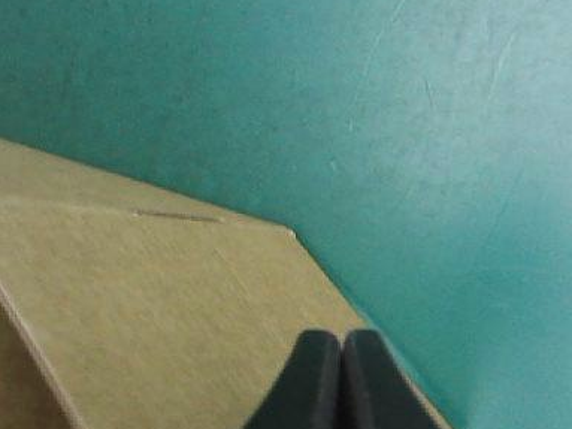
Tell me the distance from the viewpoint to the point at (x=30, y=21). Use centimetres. Around 32.8cm.
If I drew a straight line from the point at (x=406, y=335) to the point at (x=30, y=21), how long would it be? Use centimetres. Around 20.9cm.
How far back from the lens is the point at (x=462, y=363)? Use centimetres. Around 27.6cm.
